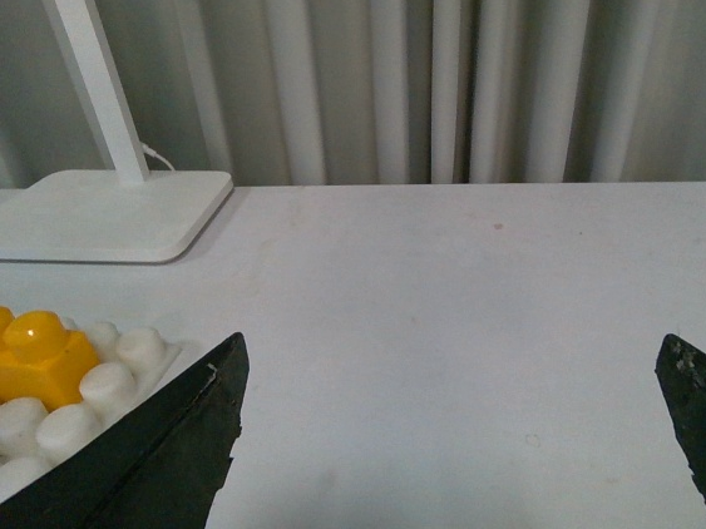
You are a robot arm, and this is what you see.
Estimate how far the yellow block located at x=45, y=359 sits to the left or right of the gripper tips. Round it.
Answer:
Left by 21 cm.
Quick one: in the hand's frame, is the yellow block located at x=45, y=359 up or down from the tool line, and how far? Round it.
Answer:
Down by 13 cm.
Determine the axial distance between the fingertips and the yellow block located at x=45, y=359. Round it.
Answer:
About 13 cm.
